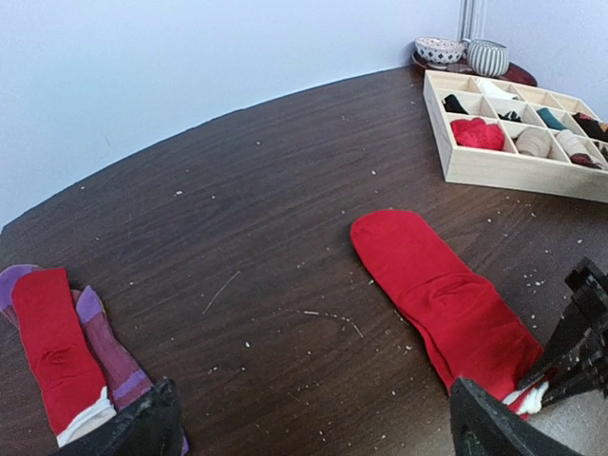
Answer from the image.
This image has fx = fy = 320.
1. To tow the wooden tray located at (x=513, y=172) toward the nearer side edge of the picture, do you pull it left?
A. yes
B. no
B
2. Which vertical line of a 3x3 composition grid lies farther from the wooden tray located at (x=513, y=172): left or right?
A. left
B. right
A
